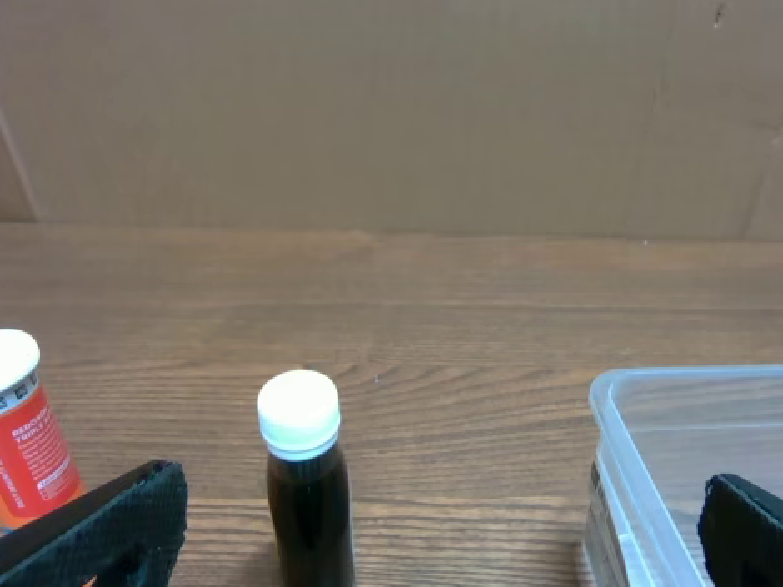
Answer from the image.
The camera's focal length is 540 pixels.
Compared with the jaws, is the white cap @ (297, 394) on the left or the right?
For the white cap @ (297, 394), it's left.
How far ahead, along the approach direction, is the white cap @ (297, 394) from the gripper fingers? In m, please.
Still 0.094 meters.
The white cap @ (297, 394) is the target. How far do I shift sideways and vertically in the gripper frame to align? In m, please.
Move the gripper 0.053 meters left and 0.047 meters down.
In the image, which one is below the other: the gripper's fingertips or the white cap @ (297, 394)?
The gripper's fingertips appear below the white cap @ (297, 394) in the image.
